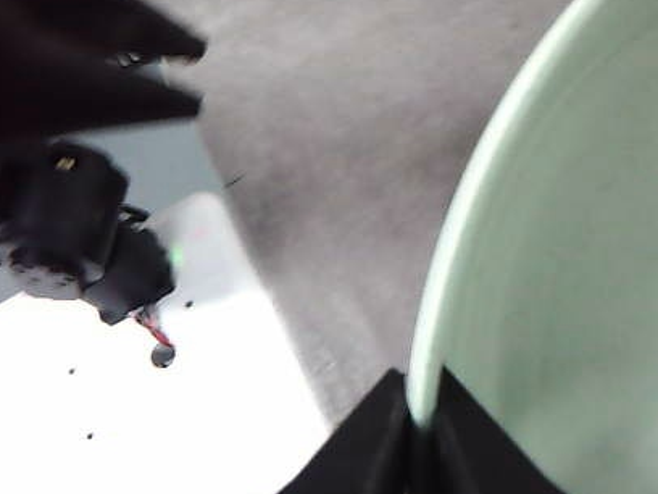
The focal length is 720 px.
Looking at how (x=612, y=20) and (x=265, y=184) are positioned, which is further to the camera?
(x=265, y=184)

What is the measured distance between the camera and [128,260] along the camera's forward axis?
49.1 centimetres

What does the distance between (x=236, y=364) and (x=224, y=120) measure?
19.9cm

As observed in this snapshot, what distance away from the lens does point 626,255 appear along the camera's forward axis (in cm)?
14.4

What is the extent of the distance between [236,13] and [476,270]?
1.805 feet

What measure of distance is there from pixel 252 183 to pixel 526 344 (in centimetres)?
42.8

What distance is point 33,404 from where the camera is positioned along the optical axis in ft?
1.77

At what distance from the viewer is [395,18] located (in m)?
0.57

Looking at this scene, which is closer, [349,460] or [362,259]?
[349,460]

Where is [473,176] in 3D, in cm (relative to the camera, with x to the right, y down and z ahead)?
(2.0, -1.0, 9.9)

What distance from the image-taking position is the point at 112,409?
0.52 metres

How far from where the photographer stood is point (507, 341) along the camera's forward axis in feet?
0.45

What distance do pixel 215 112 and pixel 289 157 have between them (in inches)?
3.31

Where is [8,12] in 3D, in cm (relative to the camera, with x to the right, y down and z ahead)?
(-9.8, -7.3, 23.7)

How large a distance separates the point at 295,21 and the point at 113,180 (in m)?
0.26

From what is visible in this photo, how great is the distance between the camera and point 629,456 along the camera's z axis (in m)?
0.15

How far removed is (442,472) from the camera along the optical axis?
100mm

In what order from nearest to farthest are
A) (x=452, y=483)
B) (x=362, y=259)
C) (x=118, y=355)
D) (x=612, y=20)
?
(x=452, y=483) → (x=612, y=20) → (x=362, y=259) → (x=118, y=355)

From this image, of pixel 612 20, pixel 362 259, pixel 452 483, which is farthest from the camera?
pixel 362 259

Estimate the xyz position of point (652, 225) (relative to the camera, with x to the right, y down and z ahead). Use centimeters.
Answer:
(6.6, -0.4, 14.4)

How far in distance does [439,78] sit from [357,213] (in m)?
0.12

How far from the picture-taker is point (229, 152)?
570 mm
